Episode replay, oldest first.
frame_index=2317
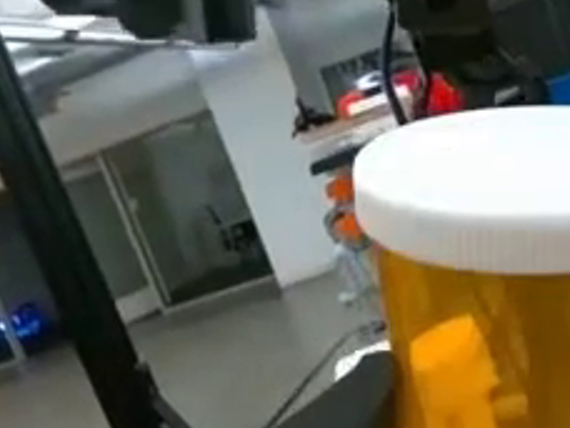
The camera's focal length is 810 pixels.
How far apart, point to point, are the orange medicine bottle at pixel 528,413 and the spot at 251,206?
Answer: roughly 19.0 feet
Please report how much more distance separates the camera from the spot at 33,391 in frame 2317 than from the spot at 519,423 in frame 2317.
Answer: roughly 18.6 feet
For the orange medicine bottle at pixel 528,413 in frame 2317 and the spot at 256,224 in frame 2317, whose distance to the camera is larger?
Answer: the spot at 256,224 in frame 2317
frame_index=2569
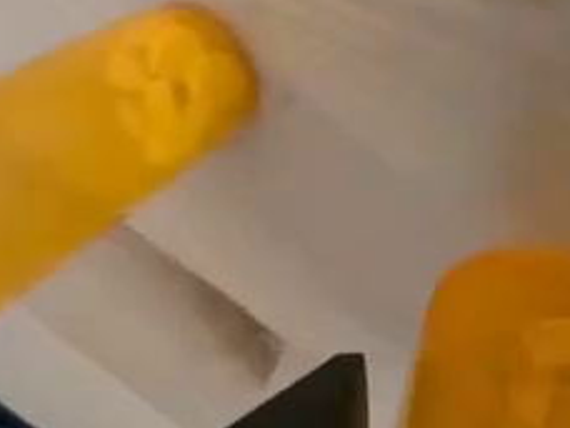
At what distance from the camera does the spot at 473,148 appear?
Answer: roughly 0.4 feet
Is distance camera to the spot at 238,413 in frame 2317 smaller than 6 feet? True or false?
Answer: false
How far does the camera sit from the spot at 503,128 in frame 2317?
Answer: roughly 0.3 feet
